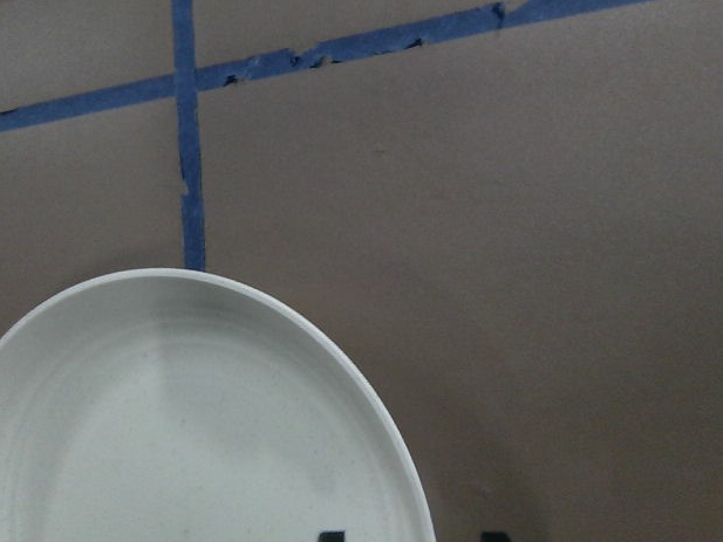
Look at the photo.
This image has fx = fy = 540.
> Now determine: the point at (x=608, y=211) or the point at (x=205, y=430), which is farther from the camera?
the point at (x=205, y=430)
